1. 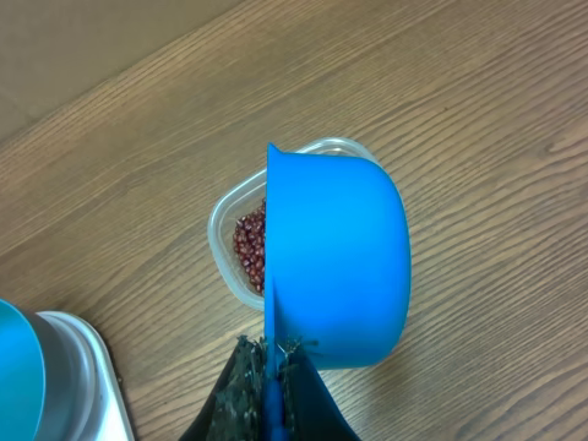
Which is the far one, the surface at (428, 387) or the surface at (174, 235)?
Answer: the surface at (174, 235)
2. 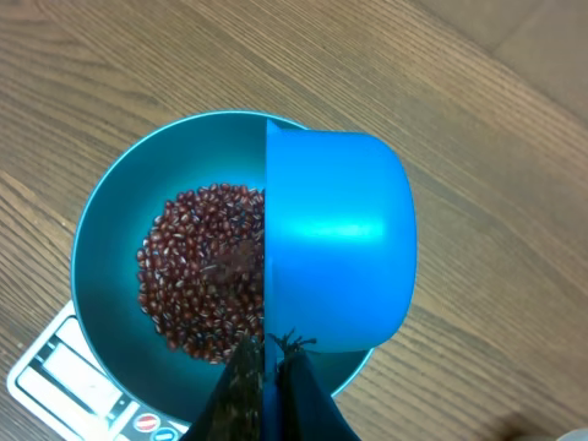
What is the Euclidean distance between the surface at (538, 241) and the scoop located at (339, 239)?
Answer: 33.5 centimeters
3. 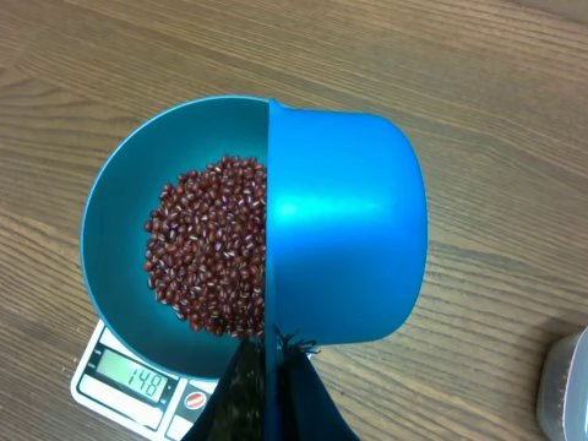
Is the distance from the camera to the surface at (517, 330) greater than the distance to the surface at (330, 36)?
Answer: no
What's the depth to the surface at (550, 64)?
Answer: 38.2 centimeters
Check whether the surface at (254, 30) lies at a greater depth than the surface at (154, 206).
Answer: yes
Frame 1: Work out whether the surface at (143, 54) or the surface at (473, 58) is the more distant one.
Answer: the surface at (143, 54)
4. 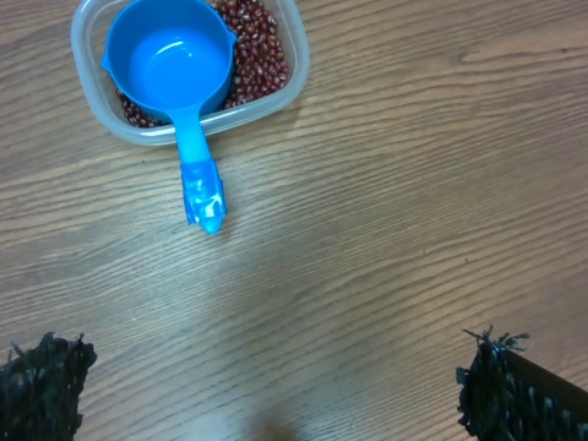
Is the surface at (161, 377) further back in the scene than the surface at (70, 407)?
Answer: yes
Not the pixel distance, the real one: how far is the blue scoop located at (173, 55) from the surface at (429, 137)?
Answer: 24.2 centimeters
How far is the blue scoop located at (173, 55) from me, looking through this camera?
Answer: 31.8 centimeters
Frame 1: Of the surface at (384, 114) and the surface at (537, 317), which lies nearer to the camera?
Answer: the surface at (537, 317)
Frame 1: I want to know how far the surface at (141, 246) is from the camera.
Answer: 42.9 centimeters
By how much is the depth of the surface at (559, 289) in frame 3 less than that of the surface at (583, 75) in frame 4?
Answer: 8.2 centimeters
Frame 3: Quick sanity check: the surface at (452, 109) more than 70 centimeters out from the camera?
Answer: no
